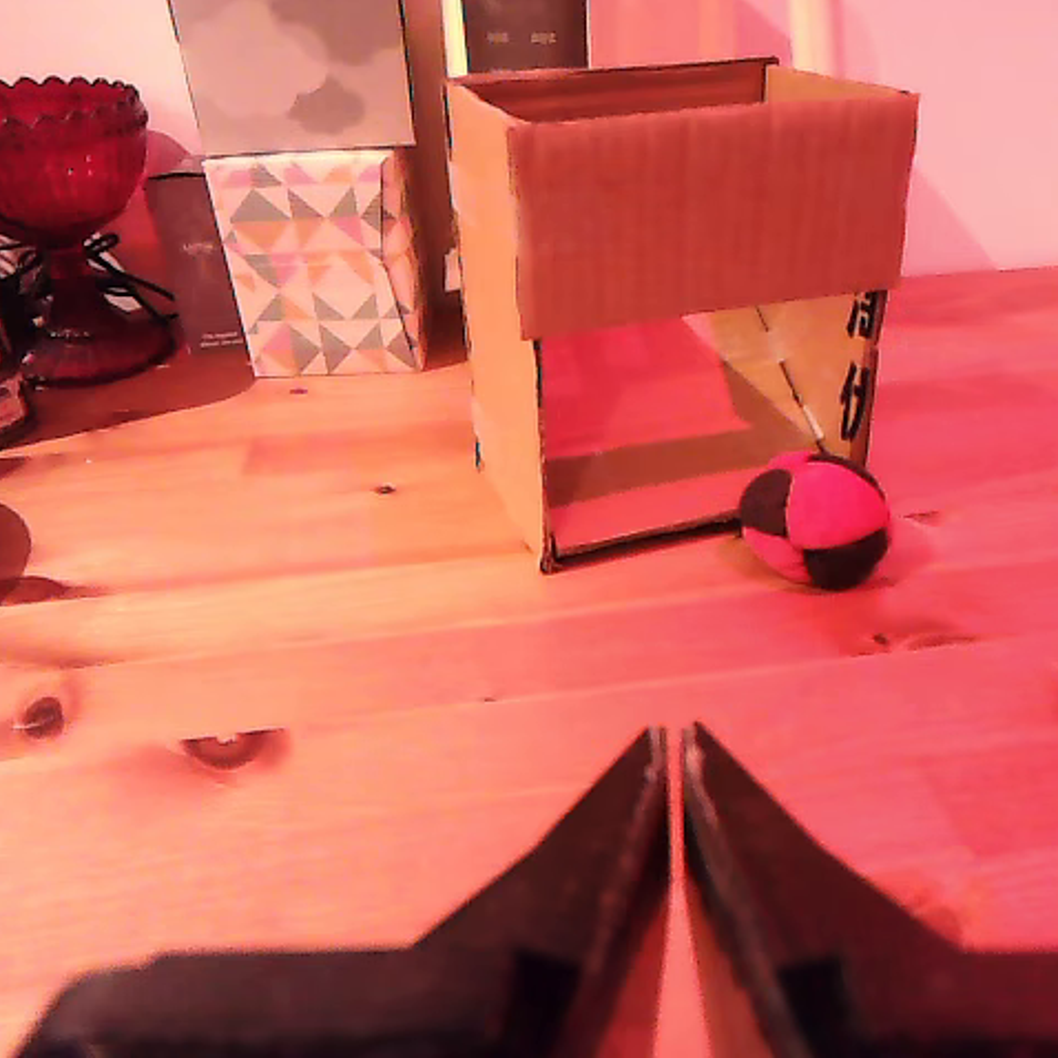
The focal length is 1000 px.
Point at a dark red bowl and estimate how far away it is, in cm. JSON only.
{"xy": [58, 156], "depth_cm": 50.8}
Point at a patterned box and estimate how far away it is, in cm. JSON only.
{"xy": [324, 262], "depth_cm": 56.4}
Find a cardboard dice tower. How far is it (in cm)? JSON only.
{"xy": [702, 211], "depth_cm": 35.5}
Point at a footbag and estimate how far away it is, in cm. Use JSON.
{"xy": [813, 519], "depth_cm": 38.3}
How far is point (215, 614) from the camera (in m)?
0.392
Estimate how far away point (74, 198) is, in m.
0.525
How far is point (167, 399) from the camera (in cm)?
56.4
